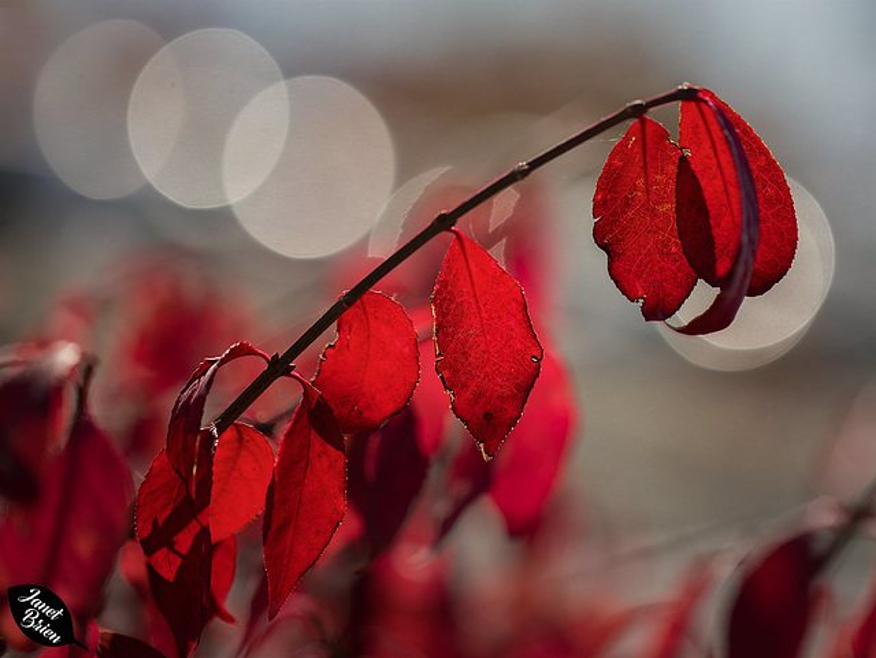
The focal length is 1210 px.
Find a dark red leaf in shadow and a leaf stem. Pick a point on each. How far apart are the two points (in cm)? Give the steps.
Dark red leaf in shadow: pixel (743, 240), depth: about 21.1 cm
Leaf stem: pixel (429, 235), depth: about 22.9 cm
Offset in the image plane: about 5.5 cm
Depth offset = 22.9 - 21.1 = 1.8 cm
Distance = sqrt(offset in the image plane^2 + depth offset^2) = sqrt(5.5^2 + 1.8^2) = 5.8 cm
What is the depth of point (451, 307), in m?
0.23
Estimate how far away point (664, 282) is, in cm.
22.9
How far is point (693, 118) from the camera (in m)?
0.23
